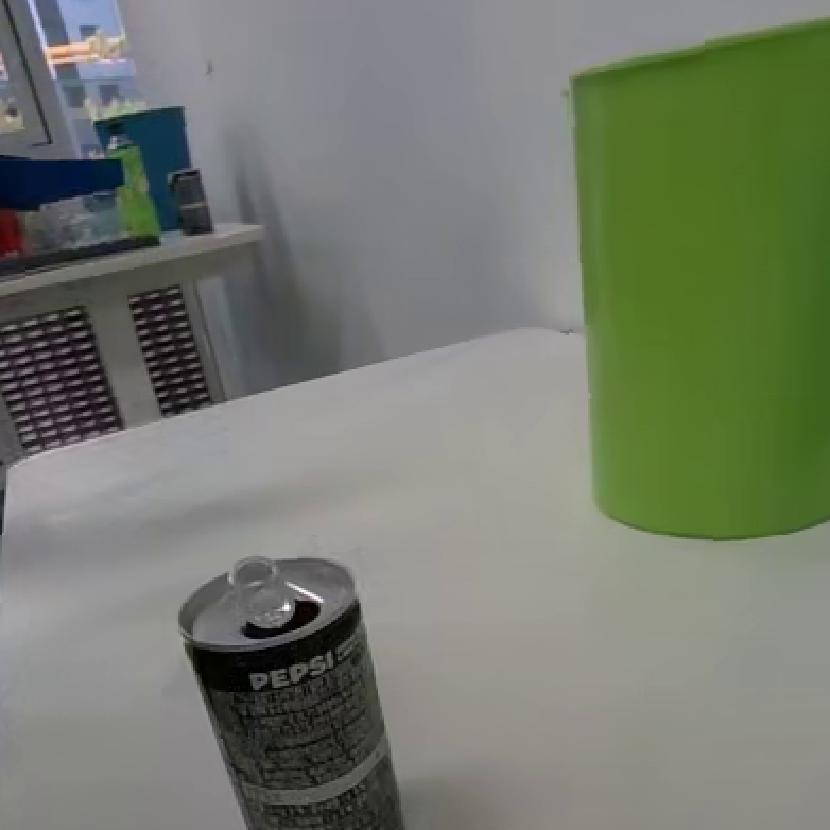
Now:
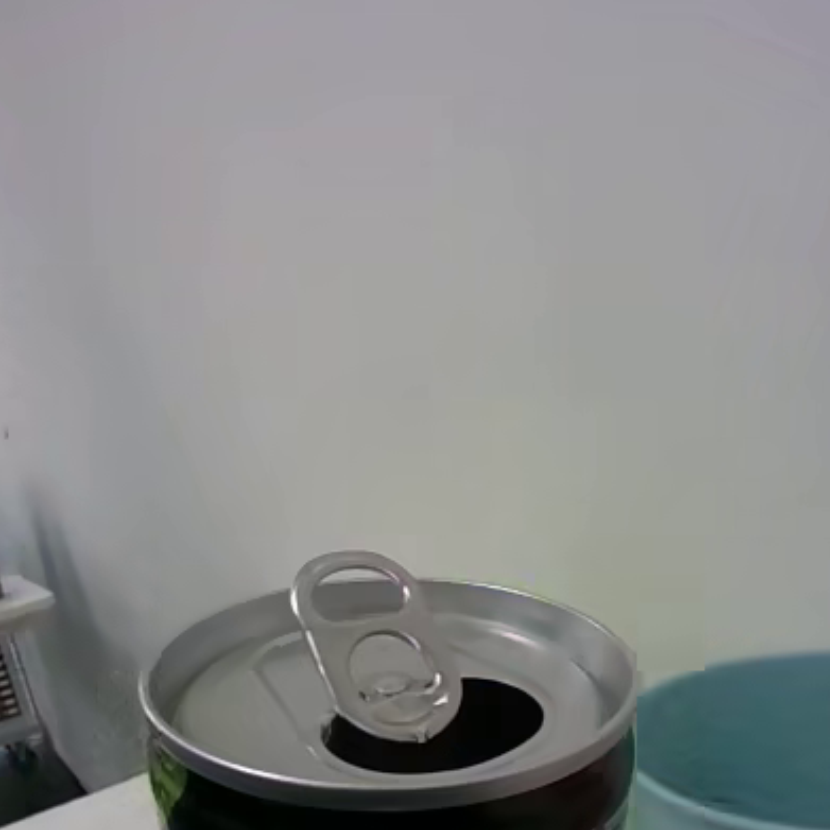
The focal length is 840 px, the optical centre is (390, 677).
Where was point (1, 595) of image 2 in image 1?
[210, 228]
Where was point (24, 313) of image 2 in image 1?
out of view
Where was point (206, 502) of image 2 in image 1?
[445, 75]
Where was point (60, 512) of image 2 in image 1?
[266, 150]
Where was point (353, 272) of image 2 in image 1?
out of view
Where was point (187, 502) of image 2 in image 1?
[421, 84]
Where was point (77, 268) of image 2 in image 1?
out of view
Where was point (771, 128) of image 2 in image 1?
out of view
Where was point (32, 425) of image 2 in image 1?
[240, 40]
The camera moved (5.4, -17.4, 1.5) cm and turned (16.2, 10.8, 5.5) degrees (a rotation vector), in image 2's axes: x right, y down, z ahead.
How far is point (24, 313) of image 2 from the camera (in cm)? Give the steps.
Same point in image 1: out of view, so can't triangulate
Depth ≈ 159.1 cm
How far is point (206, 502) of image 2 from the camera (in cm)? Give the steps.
Same point in image 1: (445, 75)
Lens distortion: too large to triangulate
Depth ≈ 111.6 cm
